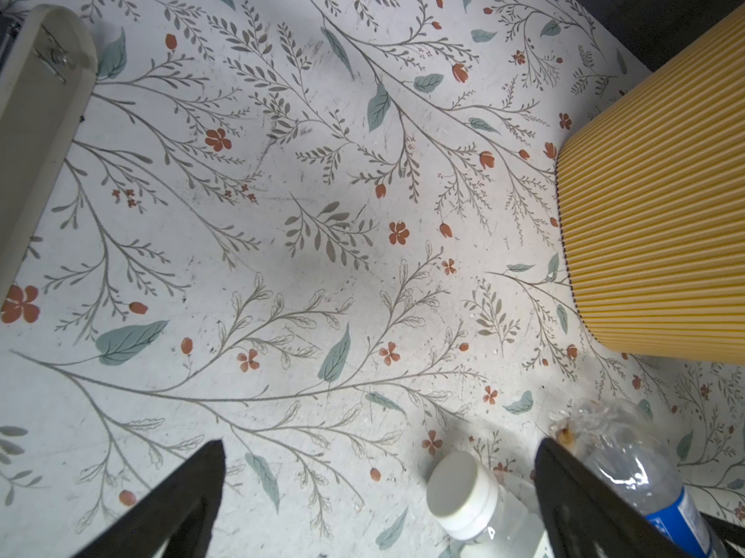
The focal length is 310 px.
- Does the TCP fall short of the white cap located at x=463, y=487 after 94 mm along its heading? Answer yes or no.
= no
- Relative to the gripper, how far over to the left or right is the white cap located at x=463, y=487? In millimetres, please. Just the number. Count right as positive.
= 49
